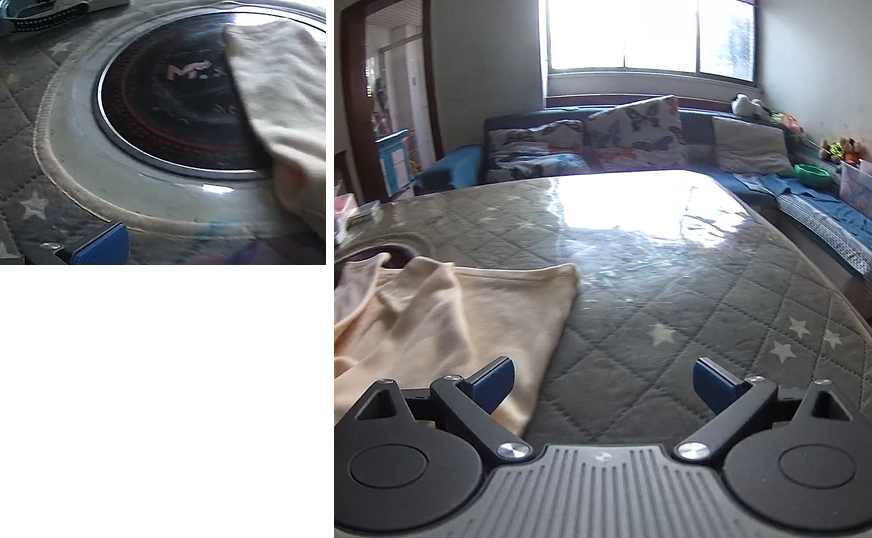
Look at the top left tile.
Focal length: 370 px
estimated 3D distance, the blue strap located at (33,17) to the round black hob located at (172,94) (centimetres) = 23
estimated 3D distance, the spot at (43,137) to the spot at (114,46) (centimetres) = 14
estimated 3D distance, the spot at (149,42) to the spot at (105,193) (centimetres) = 19
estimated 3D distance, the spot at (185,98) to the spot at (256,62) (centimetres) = 7
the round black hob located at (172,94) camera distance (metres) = 0.30
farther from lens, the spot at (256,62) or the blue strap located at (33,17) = blue strap located at (33,17)
